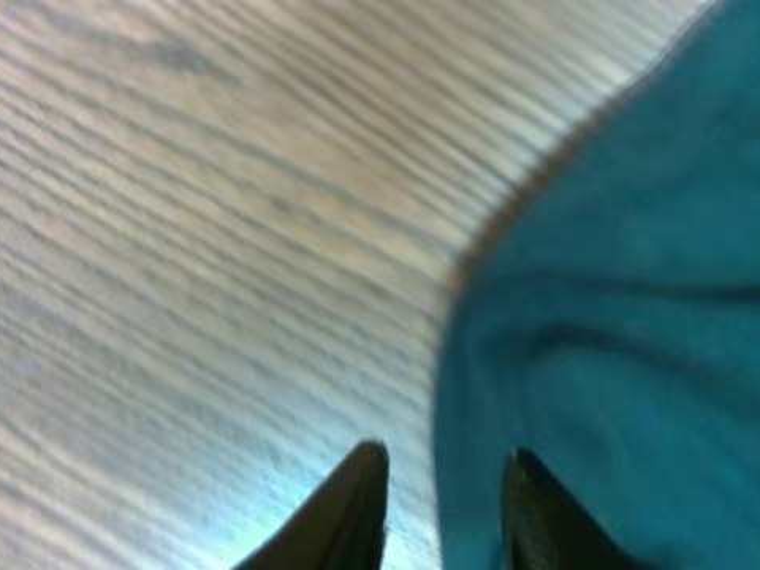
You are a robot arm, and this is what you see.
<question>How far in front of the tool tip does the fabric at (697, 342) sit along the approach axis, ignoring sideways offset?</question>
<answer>4.9 cm.</answer>
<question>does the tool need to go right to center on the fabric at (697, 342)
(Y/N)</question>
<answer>Y.</answer>
